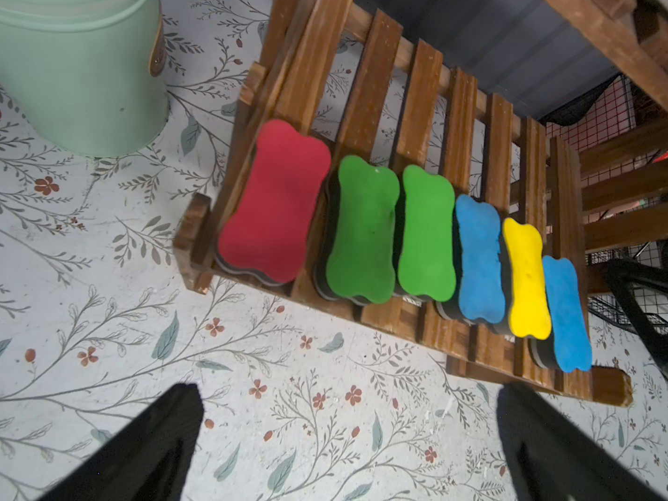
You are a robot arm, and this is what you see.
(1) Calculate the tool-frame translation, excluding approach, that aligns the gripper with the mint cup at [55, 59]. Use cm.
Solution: Left: 16 cm, up: 8 cm
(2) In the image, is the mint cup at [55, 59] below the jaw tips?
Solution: No
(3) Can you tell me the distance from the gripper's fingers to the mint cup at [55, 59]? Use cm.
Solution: Roughly 22 cm
